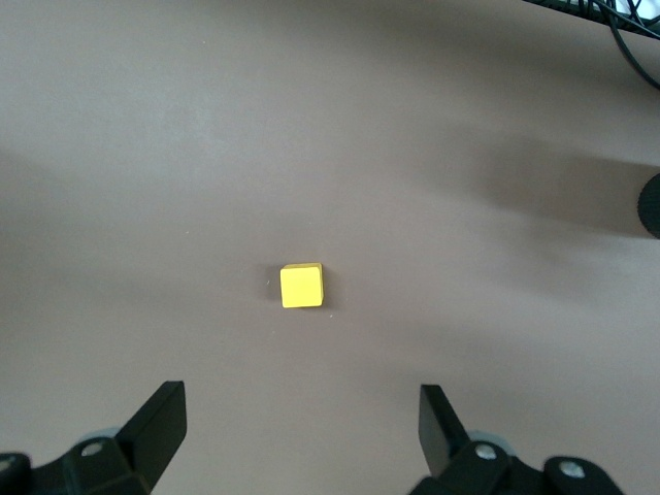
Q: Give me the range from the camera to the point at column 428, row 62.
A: About 52 cm.
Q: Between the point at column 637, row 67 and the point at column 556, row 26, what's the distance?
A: ~12 cm
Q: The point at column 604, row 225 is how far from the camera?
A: The camera is 53 cm from the point at column 604, row 225.
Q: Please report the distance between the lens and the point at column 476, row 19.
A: I'd say 51 cm.
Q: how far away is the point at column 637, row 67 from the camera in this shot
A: Around 51 cm.
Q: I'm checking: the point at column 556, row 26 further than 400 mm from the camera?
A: yes
